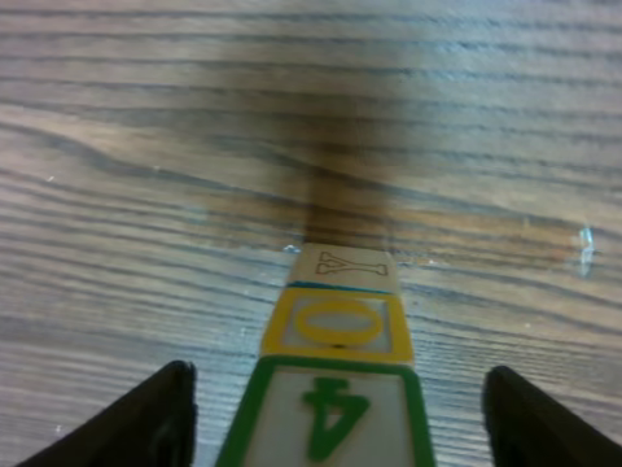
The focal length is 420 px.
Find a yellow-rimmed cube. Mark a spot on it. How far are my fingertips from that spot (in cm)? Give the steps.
Where the fingertips would meet: pixel (350, 386), depth: about 9.5 cm
Yellow-rimmed cube: pixel (345, 324), depth: about 9.0 cm
Ahead = object depth - fingertip depth = 9.0 - 9.5 = -0.5 cm
Right of the fingertips: about -0.1 cm
Down from the fingertips: about -1.5 cm
Straight-line distance = sqrt(ahead^2 + right^2 + down^2) = sqrt((-0.5)^2 + (-0.1)^2 + (-1.5)^2) = 1.6 cm
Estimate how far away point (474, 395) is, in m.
0.151
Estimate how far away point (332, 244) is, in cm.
13.6
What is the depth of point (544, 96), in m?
0.122
